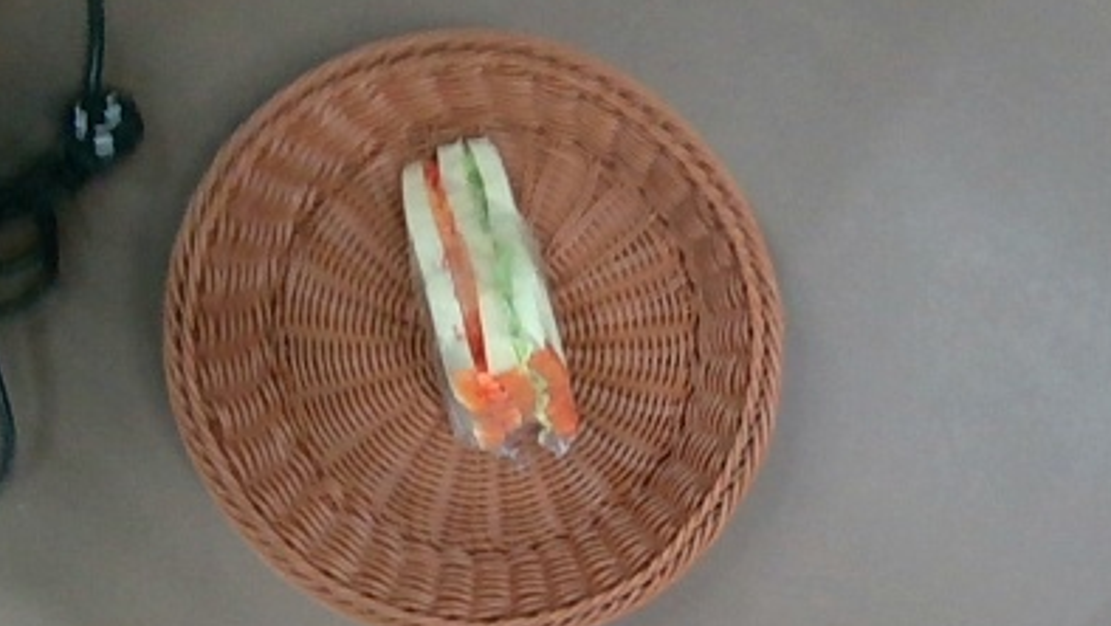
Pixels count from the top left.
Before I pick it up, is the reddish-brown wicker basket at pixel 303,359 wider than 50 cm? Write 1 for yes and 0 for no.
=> 0
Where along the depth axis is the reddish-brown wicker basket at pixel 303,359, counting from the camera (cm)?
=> around 55.5 cm
